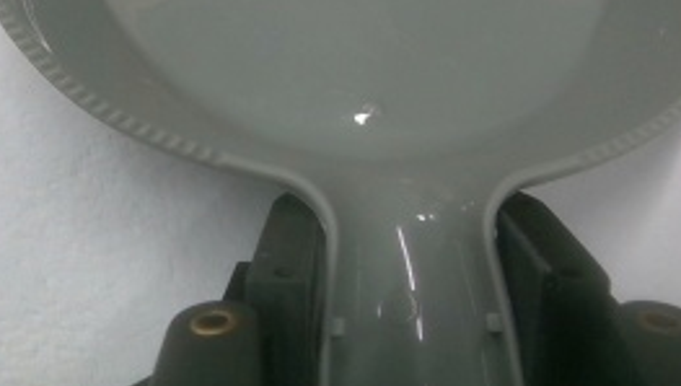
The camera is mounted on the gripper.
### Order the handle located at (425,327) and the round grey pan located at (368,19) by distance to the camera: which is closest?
the handle

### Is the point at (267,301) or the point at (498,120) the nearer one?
the point at (267,301)

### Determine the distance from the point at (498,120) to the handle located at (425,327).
0.058 m

